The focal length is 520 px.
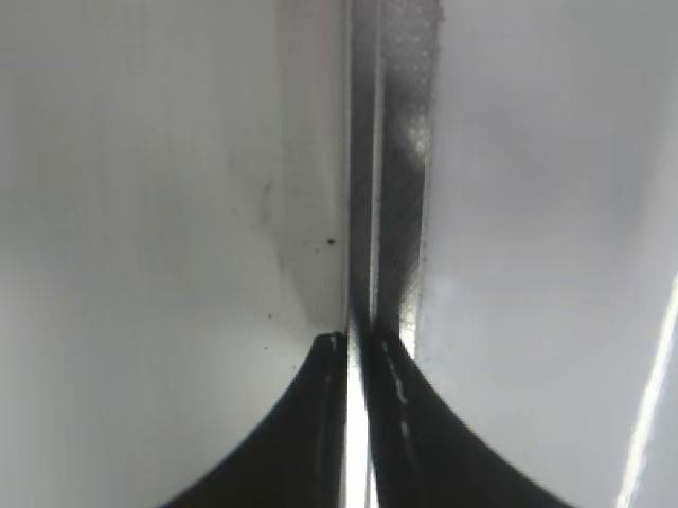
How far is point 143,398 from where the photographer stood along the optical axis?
0.457ft

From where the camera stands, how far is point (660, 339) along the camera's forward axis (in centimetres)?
13.7

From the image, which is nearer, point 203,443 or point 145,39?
point 145,39

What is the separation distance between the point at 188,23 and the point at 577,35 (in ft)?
0.260

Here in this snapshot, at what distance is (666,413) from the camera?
0.479ft

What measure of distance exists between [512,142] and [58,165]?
0.101 m

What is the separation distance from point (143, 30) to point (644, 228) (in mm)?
121

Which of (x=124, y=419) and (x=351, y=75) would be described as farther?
(x=124, y=419)

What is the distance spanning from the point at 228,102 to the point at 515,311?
86 mm

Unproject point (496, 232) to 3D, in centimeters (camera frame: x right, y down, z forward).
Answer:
(3.7, -0.1, 12.4)

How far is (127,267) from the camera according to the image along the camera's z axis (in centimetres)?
12.5

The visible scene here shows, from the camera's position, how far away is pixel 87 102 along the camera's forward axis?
112 millimetres

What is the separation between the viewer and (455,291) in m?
0.129

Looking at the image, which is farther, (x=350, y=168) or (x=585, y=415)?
(x=585, y=415)

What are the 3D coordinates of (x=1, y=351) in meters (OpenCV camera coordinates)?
(-0.087, 0.030, 0.136)

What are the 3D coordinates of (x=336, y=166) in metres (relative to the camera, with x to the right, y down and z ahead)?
(-0.001, -0.016, 0.118)

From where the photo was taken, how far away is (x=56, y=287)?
127 mm

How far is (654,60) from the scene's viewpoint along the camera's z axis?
0.110m

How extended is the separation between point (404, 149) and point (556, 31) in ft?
0.125

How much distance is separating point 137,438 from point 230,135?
0.089 metres

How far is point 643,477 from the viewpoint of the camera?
0.154m
